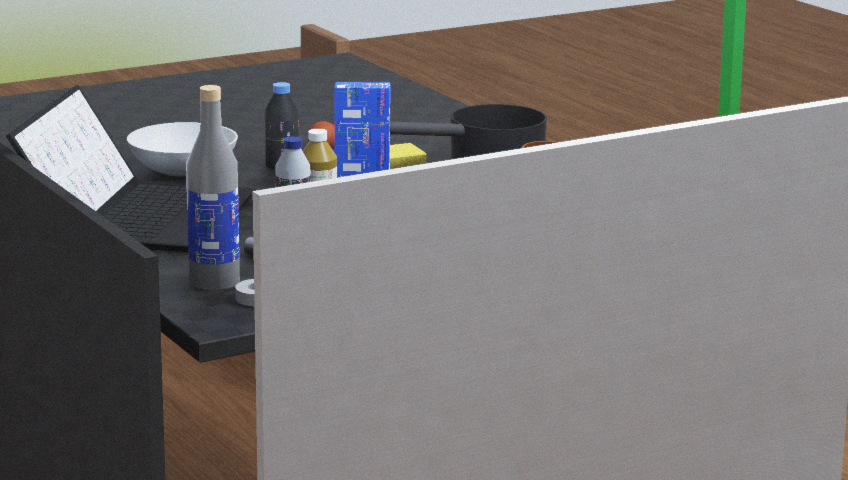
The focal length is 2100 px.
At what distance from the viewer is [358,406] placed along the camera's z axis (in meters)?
2.83

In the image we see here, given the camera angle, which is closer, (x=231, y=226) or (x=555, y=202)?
(x=555, y=202)

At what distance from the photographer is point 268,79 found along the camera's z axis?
432.7 cm

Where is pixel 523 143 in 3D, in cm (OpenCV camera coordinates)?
(17.3, -16.8, 365.8)

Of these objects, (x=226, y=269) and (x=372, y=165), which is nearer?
(x=226, y=269)

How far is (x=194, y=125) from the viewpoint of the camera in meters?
3.79

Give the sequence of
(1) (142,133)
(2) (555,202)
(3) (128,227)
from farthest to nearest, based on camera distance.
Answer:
(1) (142,133) → (3) (128,227) → (2) (555,202)

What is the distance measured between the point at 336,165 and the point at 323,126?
1.184 ft

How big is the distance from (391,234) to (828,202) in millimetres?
758

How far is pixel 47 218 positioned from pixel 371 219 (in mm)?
642

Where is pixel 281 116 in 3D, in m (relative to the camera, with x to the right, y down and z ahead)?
(-0.250, -0.217, 3.692)

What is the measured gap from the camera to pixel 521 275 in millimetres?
2906

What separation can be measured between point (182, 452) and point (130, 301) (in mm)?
1864

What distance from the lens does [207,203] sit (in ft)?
10.16

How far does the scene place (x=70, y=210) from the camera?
306.7 cm

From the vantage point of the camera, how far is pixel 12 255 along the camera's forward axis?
131.29 inches

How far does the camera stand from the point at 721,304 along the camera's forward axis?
10.208 ft
